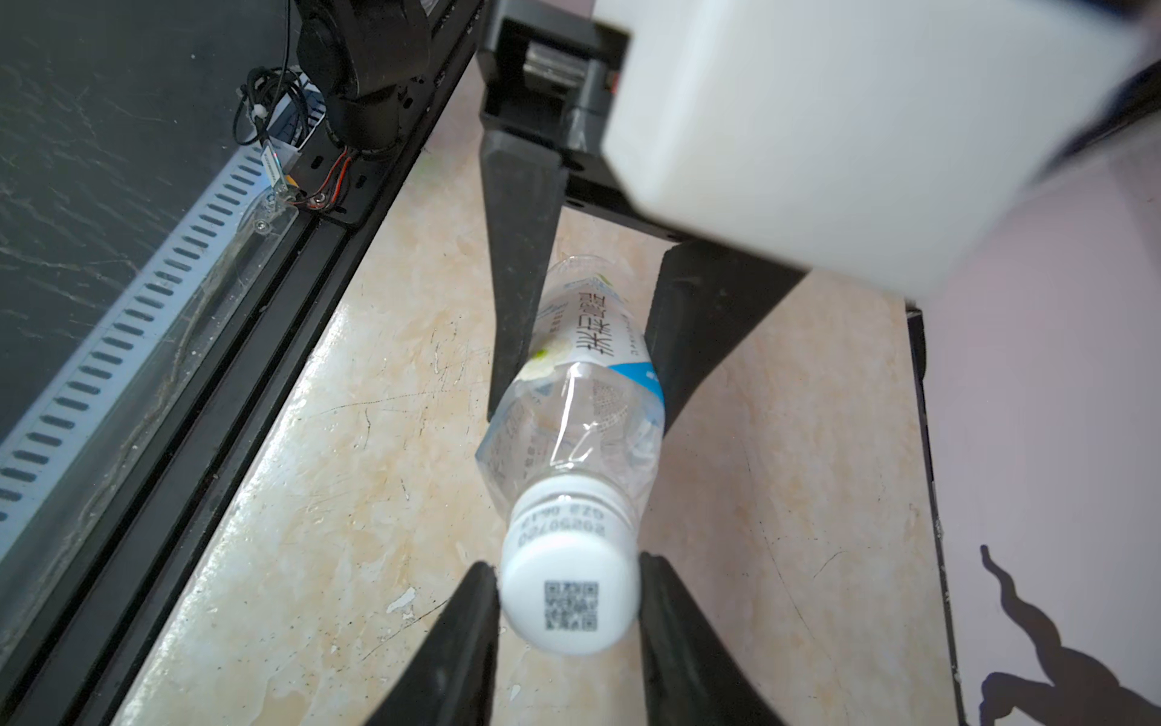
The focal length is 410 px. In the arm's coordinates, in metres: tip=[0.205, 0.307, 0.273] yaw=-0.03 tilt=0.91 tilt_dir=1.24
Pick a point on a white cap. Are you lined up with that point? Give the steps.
White cap: pixel (569, 597)
Spot straight below the gripper: (568, 581)
Offset right in the image ≈ -0.004 m
Offset up in the image ≈ -0.001 m
Image right, in the arm's axes = (cos(yaw), sin(yaw)) = (cos(-0.03), sin(-0.03)) = (1.000, -0.030)
Image up, in the arm's axes = (-sin(yaw), cos(yaw)) = (0.030, 1.000)
Move = offset right · image right + offset up · image up = -0.004 · (1.000, -0.030) + (-0.001) · (0.030, 1.000) = (-0.004, -0.001) m
Goal = tip + move = (0.205, 0.307) + (-0.004, -0.001) = (0.201, 0.306) m
Distance to move = √((-0.004)² + (-0.001)²) = 0.004 m
Lined up (within 0.02 m)? 0.004 < 0.02, so yes
